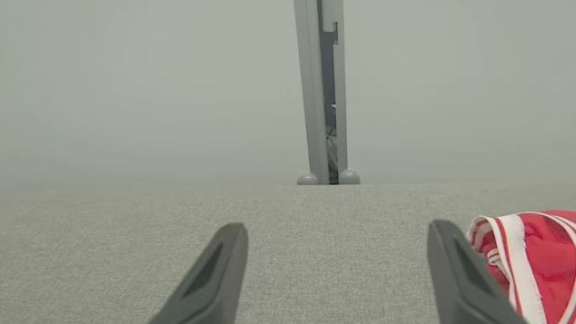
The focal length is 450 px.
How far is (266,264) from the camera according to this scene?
1.234ft

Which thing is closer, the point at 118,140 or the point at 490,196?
the point at 490,196

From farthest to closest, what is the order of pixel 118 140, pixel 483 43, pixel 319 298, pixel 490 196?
pixel 118 140 > pixel 483 43 > pixel 490 196 > pixel 319 298

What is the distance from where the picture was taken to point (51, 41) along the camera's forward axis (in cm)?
78.0

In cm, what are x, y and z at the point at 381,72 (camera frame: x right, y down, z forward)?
(15.4, -14.9, 73.7)

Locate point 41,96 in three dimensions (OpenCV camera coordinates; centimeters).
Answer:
(-42.4, -11.2, 82.0)

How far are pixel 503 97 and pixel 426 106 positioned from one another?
0.417 feet

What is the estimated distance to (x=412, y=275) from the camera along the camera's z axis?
0.345m

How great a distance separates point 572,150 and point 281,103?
0.514 m

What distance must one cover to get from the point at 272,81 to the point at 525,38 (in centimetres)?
41.0

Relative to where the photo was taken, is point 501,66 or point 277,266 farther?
point 501,66

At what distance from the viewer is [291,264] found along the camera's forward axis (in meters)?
0.373

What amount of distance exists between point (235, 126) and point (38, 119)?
0.350 m

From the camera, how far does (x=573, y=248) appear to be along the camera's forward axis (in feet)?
0.908

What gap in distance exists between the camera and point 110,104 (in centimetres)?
81.2

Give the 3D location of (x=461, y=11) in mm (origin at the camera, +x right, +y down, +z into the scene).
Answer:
(266, -233, 680)

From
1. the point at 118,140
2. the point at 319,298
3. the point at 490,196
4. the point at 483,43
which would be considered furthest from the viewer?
the point at 118,140

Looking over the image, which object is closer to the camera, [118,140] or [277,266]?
[277,266]

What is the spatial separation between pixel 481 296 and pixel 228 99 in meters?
0.731

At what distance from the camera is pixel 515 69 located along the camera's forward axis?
69.8 centimetres

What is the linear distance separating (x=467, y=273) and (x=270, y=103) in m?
0.707

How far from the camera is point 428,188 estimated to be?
0.495 metres

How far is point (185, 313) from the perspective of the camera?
8.0 cm
